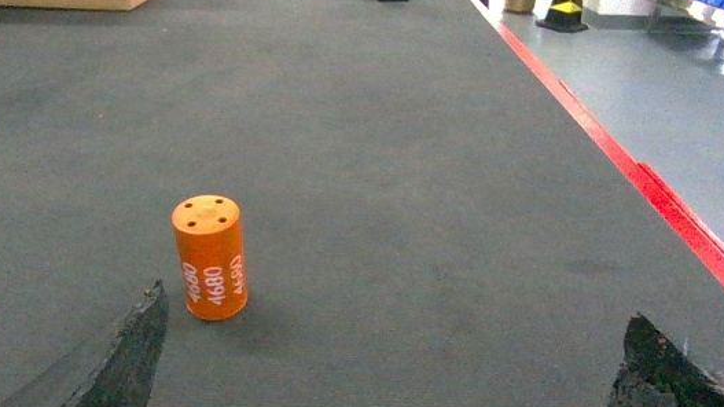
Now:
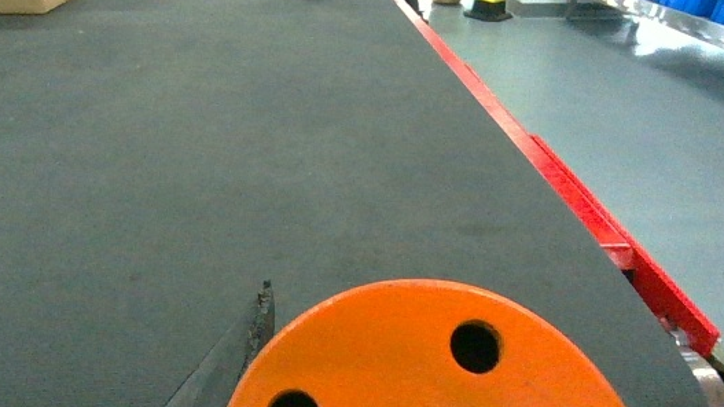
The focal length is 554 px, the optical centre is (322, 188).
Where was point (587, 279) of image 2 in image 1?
[719, 334]
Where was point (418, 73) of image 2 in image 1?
[508, 88]
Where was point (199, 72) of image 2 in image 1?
[282, 76]
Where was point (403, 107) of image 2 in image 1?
[495, 124]
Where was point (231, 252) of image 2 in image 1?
[323, 272]
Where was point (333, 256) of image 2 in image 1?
[431, 284]
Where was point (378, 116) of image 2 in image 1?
[469, 132]
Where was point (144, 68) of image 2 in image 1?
[227, 69]
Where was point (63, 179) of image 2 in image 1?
[151, 181]
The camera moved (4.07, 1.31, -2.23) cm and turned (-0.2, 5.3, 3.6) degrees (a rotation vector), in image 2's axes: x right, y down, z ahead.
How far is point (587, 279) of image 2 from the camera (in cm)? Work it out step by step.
Match in image 1: (719, 334)
Lens distortion: small
Corrected for the turn = (719, 334) rotated by (0.2, -5.3, -3.6) degrees = (653, 301)
Disparity in x = 653 − 587 = 66 px
Pixels from centre = 653 − 322 = 331 px
Depth = (focal length × move right − pixels from centre × move ahead) / disparity = (554 × 4.07 − 331 × (-2.23)) / 66 = (2254.78 − (-738.13)) / 66 = 2992.91 / 66 = 45.3 cm
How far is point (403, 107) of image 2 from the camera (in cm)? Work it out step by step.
Match in image 1: (495, 124)
Lens distortion: small
Corrected for the turn = (495, 124) rotated by (0.2, -5.3, -3.6) degrees = (436, 115)
Disparity in x = 436 − 403 = 33 px
Pixels from centre = 436 − 322 = 114 px
Depth = (focal length × move right − pixels from centre × move ahead) / disparity = (554 × 4.07 − 114 × (-2.23)) / 33 = (2254.78 − (-254.22)) / 33 = 2509 / 33 = 76.0 cm
